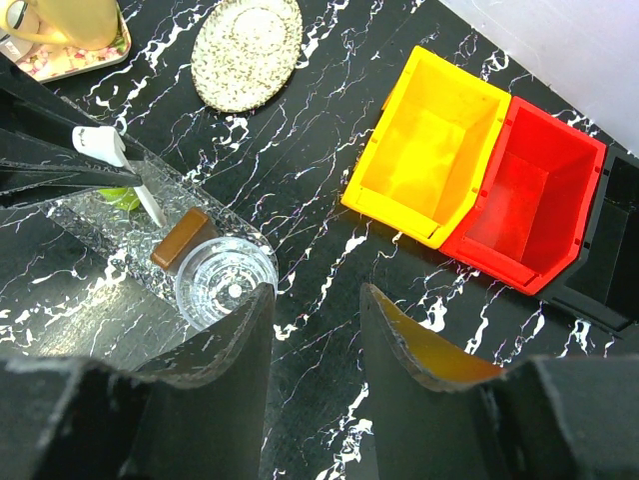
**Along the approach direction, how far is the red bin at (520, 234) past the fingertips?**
9.2 inches

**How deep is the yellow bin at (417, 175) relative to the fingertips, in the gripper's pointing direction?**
11.3 inches

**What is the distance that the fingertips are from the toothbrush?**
6.4 inches

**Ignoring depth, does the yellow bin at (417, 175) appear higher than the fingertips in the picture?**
yes

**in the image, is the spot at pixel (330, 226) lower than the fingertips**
no

